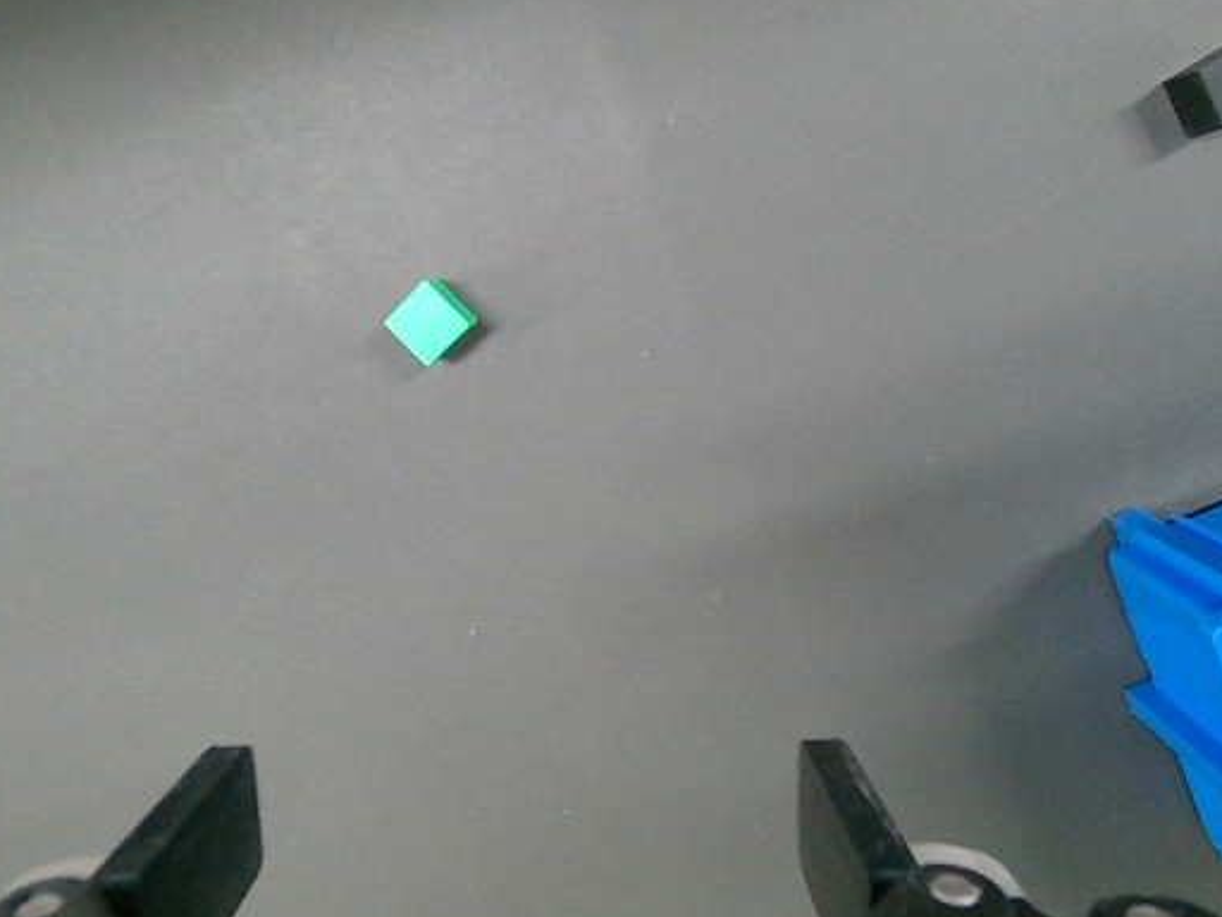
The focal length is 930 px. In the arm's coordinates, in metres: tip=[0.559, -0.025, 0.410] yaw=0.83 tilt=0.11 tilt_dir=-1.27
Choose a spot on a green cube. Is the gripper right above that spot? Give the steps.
Green cube: at (430, 318)
Where the gripper would land: (611, 429)
Gap right in the picture ≈ -0.107 m
Gap up in the picture ≈ 0.071 m
Picture right, in the arm's axes = (cos(yaw), sin(yaw)) = (cos(0.83), sin(0.83)) = (0.675, 0.738)
Picture up, in the arm's axes = (-sin(yaw), cos(yaw)) = (-0.738, 0.675)
Move = gap right × picture right + gap up × picture up = -0.107 × (0.675, 0.738) + 0.071 × (-0.738, 0.675) = (-0.125, -0.031) m
New position = tip + move = (0.559, -0.025) + (-0.125, -0.031) = (0.434, -0.056) m
Length of the move = √((-0.125)² + (-0.031)²) = 0.129 m
Lined up (within 0.02 m)? 0.129 ≥ 0.02, so no
